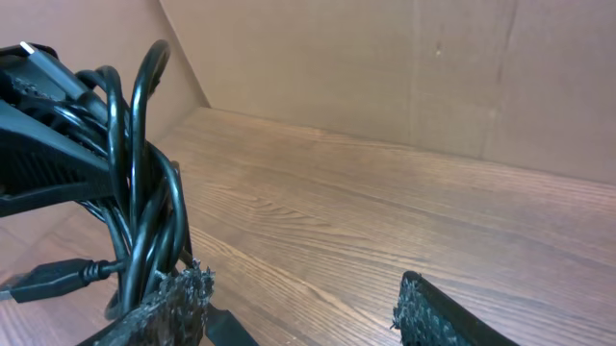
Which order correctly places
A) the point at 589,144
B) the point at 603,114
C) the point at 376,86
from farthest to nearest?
the point at 376,86 > the point at 589,144 > the point at 603,114

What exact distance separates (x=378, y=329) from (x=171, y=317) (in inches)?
17.85

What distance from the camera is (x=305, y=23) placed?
0.630 meters

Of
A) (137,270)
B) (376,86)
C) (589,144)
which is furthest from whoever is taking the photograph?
(376,86)

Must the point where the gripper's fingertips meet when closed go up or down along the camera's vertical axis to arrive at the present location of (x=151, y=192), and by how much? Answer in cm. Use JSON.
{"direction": "up", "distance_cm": 2.6}

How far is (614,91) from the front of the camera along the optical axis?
17.29 inches

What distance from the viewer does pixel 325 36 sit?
0.626 meters

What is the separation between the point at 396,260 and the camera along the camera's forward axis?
0.522m

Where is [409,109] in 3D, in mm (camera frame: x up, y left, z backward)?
(128, -214, -638)

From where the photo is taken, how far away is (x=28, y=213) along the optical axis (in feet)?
2.451

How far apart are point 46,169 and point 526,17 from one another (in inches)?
22.16

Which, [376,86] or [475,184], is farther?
[376,86]

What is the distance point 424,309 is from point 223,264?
573mm

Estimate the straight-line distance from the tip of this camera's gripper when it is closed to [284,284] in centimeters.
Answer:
47.4

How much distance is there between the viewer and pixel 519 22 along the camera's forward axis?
443 millimetres

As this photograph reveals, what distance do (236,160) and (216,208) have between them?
0.153 metres

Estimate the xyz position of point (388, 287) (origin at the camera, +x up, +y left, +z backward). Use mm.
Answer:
(-185, -132, -494)

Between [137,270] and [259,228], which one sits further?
[259,228]

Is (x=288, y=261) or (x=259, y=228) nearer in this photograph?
(x=288, y=261)

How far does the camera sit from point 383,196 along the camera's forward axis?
0.621 m

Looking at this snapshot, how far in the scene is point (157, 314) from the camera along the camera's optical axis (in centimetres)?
6.5

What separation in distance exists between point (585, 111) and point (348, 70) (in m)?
0.402

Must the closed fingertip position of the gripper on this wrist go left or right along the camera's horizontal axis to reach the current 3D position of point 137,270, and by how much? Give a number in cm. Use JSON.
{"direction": "left", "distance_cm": 6.2}

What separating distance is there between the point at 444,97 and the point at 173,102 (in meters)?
0.807

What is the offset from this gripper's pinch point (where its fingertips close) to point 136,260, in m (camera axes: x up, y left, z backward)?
(0.001, 0.063, -0.021)

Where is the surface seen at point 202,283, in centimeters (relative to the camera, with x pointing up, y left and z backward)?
(-3.2, 3.0, -8.9)

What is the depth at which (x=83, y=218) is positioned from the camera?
798mm
